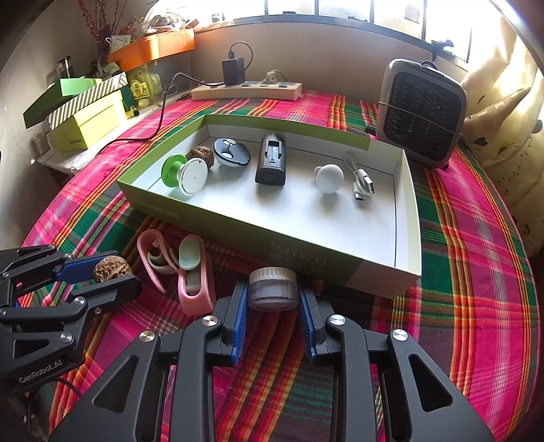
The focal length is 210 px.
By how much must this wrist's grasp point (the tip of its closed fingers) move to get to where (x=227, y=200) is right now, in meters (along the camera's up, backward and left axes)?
(0.060, -0.047, 0.038)

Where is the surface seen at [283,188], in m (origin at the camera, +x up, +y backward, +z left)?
(0.035, -0.184, -0.012)

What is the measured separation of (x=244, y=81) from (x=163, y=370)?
529 millimetres

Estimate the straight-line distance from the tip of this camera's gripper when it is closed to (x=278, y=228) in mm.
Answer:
45

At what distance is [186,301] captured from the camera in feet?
0.34

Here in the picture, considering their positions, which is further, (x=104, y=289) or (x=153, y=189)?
(x=153, y=189)

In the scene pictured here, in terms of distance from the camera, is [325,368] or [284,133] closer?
[325,368]

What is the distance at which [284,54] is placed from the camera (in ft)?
1.36

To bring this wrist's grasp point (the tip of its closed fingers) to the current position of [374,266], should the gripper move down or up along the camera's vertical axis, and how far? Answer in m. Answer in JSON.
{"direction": "up", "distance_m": 0.017}

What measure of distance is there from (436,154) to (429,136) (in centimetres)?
2.5

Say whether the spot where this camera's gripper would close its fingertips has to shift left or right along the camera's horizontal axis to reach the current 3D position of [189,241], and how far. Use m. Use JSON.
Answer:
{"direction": "left", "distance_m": 0.052}

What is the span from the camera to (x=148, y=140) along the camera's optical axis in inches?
10.86

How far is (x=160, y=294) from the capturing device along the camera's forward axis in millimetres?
124

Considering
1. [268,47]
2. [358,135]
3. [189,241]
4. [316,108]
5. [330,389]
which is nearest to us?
[330,389]

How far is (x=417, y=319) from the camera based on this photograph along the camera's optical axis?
0.11 metres

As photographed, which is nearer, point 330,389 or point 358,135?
point 330,389

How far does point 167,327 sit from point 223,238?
2.78 inches

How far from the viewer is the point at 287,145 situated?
22.4 centimetres

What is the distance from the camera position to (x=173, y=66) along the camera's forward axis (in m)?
0.43

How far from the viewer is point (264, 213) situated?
166 mm

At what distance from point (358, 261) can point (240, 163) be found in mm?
141

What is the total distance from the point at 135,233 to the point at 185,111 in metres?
0.32

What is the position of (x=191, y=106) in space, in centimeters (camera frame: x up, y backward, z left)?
(26.5, -37.8, 17.3)

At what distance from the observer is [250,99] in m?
0.37

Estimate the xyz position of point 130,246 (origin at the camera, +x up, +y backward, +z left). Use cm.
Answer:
(-1.6, -15.0, 11.9)

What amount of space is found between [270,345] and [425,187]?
0.23 metres

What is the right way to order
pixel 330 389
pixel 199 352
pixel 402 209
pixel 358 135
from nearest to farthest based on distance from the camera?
pixel 199 352
pixel 330 389
pixel 402 209
pixel 358 135
